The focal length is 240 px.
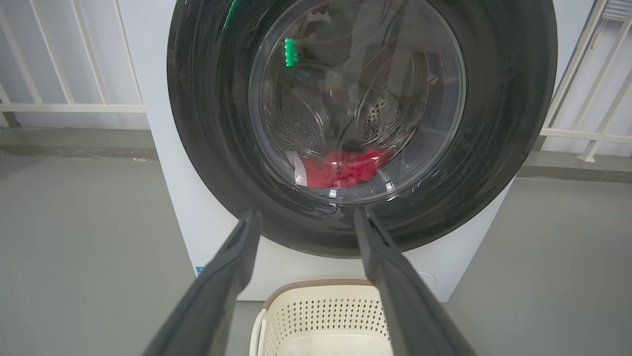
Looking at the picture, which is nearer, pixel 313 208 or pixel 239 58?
pixel 239 58

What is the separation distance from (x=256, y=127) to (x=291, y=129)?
5.5 cm

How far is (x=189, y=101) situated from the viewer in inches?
11.14

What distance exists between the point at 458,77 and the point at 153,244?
78.7 centimetres

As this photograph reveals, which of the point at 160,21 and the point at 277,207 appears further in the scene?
the point at 277,207

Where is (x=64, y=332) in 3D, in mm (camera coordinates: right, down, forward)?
(-505, 321, 452)

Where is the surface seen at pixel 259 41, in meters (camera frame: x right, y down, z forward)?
(-0.066, -0.154, 0.283)

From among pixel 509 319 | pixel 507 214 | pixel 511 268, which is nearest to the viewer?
pixel 509 319

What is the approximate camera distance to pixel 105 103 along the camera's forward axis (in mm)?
948

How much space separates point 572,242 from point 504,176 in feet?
2.49

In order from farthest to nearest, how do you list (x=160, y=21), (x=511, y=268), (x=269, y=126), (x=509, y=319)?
(x=511, y=268)
(x=509, y=319)
(x=269, y=126)
(x=160, y=21)

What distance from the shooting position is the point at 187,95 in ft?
0.92

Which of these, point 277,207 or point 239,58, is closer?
point 239,58

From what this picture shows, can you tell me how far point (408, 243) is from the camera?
39.2cm

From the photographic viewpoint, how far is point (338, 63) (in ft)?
1.09

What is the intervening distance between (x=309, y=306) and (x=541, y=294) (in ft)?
1.96

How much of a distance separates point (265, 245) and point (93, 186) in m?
0.83

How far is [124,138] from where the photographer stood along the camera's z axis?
3.380ft

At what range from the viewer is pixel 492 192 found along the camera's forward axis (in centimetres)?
33.3

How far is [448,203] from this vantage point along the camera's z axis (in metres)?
0.35

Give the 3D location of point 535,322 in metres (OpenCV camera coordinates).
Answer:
(0.499, 0.340, 0.525)

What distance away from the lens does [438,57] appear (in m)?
0.30

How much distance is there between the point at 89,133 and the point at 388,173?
4.306 ft
